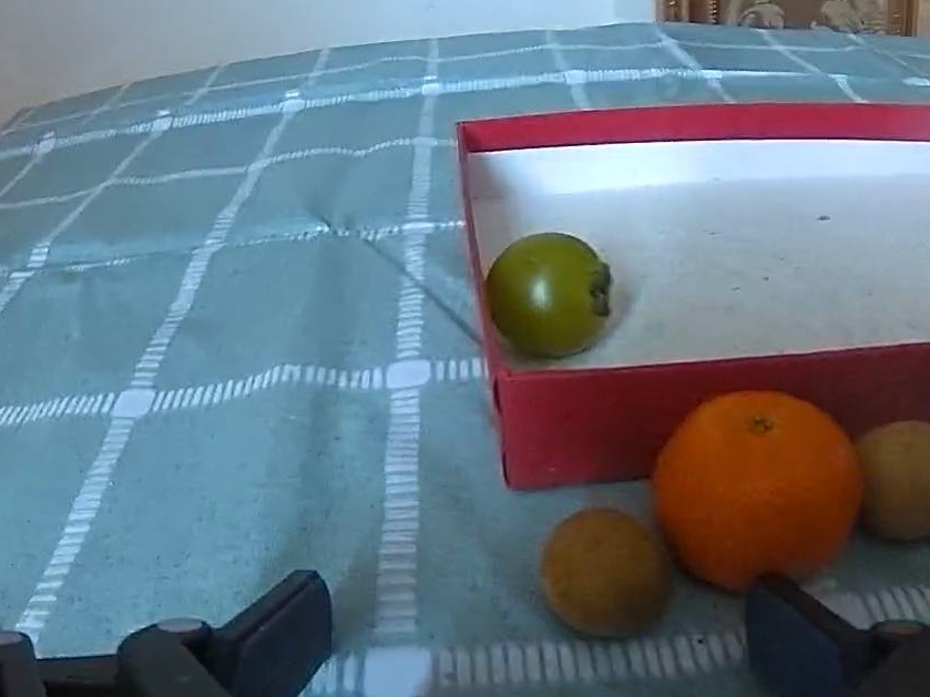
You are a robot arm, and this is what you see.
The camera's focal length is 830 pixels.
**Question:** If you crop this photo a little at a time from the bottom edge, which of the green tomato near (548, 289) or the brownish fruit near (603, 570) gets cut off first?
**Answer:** the brownish fruit

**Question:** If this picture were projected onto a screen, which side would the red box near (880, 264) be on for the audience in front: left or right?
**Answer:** right

